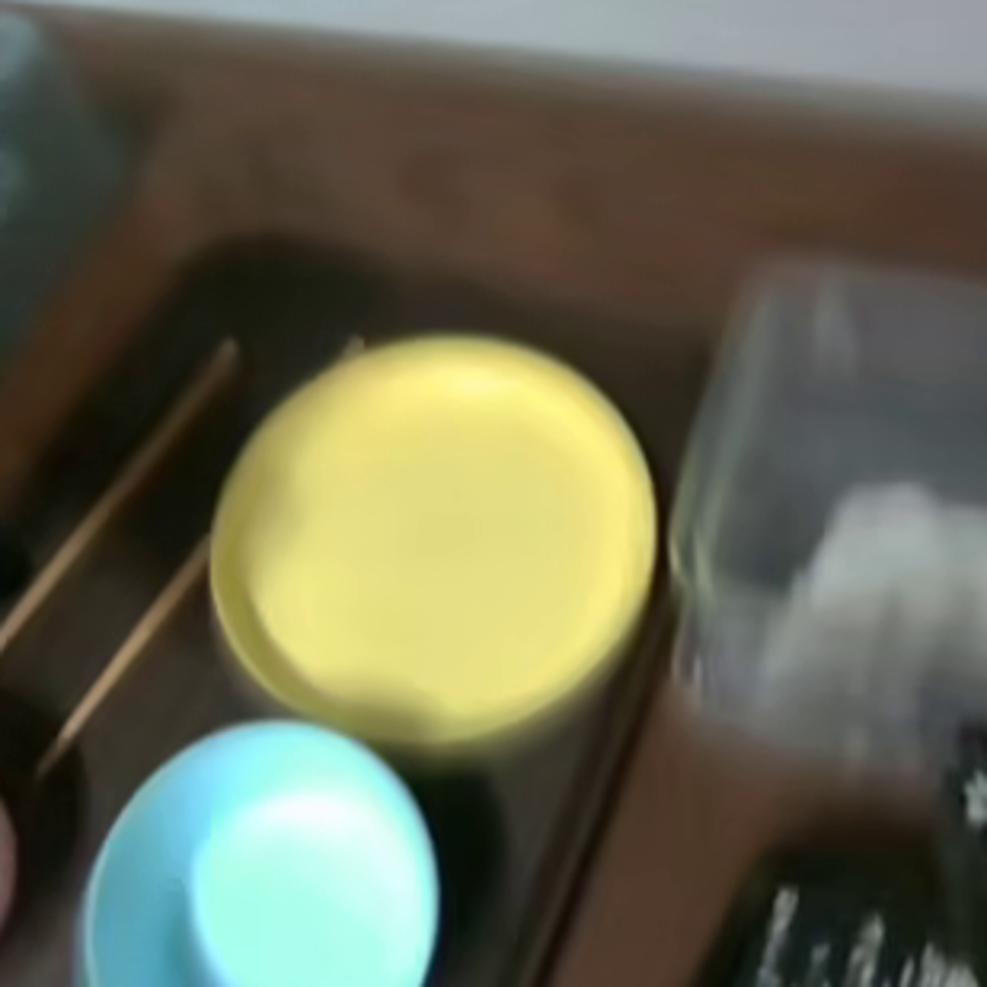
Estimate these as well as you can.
**Question:** Tell me the width of the yellow plate in the real world. Roughly is fine. Tell me briefly.
**Answer:** 18cm, roughly.

**Question:** what's the real distance the blue bowl at pixel x=263, y=879 to the yellow plate at pixel x=432, y=557
Roughly is fine. Tell me briefly.
**Answer:** Approximately 14cm.

**Question:** Which one is less deep in the scene, the yellow plate or the dark brown tray? Tell me briefly.
**Answer:** The yellow plate.

**Question:** how far away is the blue bowl from the camera in this shot
Roughly is fine. Answer in a sentence.
**Answer:** I'd say 38cm.

